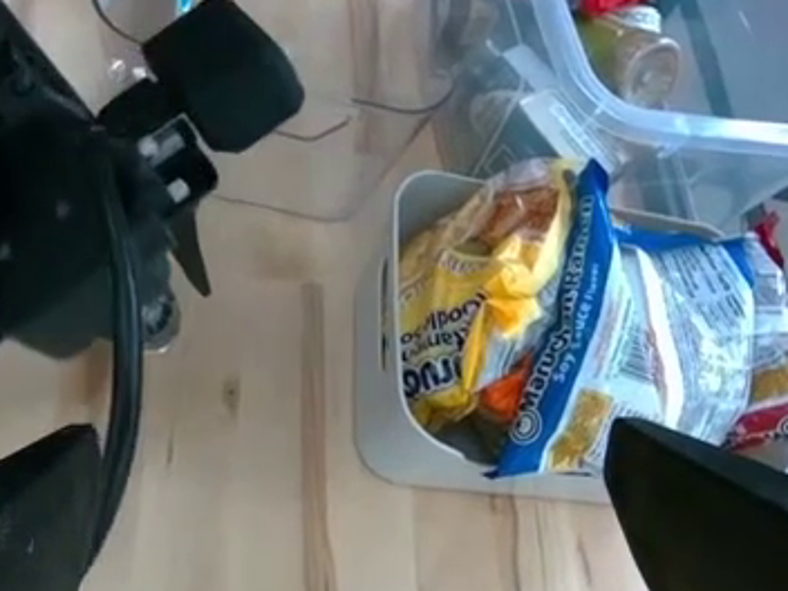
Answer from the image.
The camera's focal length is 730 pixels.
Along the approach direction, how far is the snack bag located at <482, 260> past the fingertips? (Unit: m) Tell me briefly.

0.205m along the approach axis.

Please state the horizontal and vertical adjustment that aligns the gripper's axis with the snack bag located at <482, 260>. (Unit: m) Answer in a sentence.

The gripper should go 0.065m to the right and 0.022m down.

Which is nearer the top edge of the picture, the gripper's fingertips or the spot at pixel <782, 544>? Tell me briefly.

The gripper's fingertips are closer to the top edge than the spot at pixel <782, 544>.

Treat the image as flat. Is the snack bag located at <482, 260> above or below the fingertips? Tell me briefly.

In the image, the snack bag located at <482, 260> is above the fingertips.

